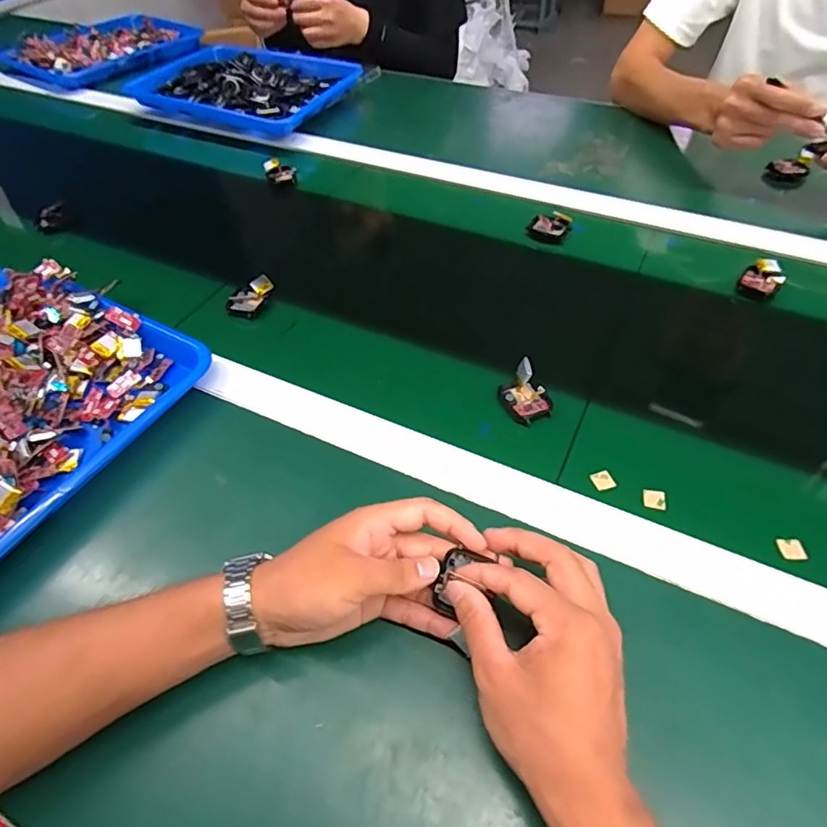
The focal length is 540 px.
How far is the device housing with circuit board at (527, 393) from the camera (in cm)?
46.6
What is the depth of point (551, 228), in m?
0.629
